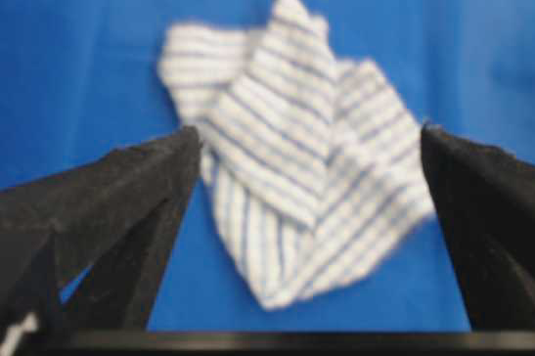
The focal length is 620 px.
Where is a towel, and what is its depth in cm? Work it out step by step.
Location: (292, 164)
Edges: (257, 27), (359, 279)
Apparent size = √((359 − 257)² + (279 − 27)²) = 272 px
Physical size ≈ 22.2 cm
Depth = focal length × physical size ÷ apparent size = 620 × 22.2 ÷ 272 = 50.6 cm
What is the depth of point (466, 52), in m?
0.538
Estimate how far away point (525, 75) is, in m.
0.531
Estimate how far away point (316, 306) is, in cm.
45.2
